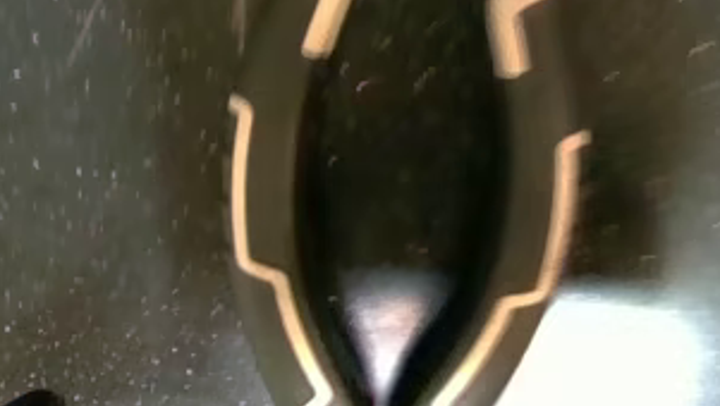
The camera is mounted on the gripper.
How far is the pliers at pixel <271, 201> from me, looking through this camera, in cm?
It's 12.6 centimetres away.
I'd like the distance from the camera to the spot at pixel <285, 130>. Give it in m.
Close to 0.124 metres.
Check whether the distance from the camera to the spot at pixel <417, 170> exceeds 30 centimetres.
nope
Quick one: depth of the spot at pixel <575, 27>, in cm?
I'd estimate 13.1 centimetres.
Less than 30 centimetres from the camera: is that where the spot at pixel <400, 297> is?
yep
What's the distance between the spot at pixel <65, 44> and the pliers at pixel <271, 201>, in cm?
Estimated: 4.7 centimetres.
